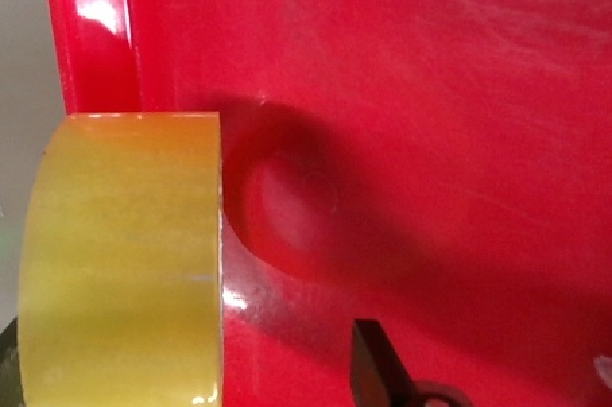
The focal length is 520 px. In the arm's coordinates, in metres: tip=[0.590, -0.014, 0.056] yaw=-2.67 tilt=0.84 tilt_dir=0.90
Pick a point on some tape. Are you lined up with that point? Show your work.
Tape: at (124, 279)
Where the gripper would land if it went straight down: (312, 251)
Offset right in the picture ≈ 0.010 m, ignoring height (the point only appears left of the landing spot because of the viewpoint)
Offset up in the picture ≈ 0.043 m, ignoring height (the point only appears below the landing spot because of the viewpoint)
Picture right, in the arm's axes = (cos(yaw), sin(yaw)) = (cos(-2.67), sin(-2.67)) = (-0.891, -0.454)
Picture up, in the arm's axes = (-sin(yaw), cos(yaw)) = (0.454, -0.891)
Move = offset right · picture right + offset up · picture up = 0.010 · (-0.891, -0.454) + 0.043 · (0.454, -0.891) = (0.011, -0.043) m
Target = tip + move = (0.590, -0.014) + (0.011, -0.043) = (0.601, -0.057) m
Distance to move = √(0.011² + (-0.043)²) = 0.044 m
Lined up (within 0.02 m)? 0.044 ≥ 0.02, so no
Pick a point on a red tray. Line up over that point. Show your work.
Red tray: at (411, 19)
Where the gripper would land if it went straight down: (312, 251)
Offset right in the picture ≈ 0.029 m
Offset up in the picture ≈ 0.093 m
Picture right, in the arm's axes = (cos(yaw), sin(yaw)) = (cos(-2.67), sin(-2.67)) = (-0.891, -0.454)
Picture up, in the arm's axes = (-sin(yaw), cos(yaw)) = (0.454, -0.891)
Move = offset right · picture right + offset up · picture up = 0.029 · (-0.891, -0.454) + 0.093 · (0.454, -0.891) = (0.016, -0.096) m
Target = tip + move = (0.590, -0.014) + (0.016, -0.096) = (0.606, -0.110) m
Distance to move = √(0.016² + (-0.096)²) = 0.097 m
Lined up to begin with (within 0.02 m)? 0.097 ≥ 0.02, so no
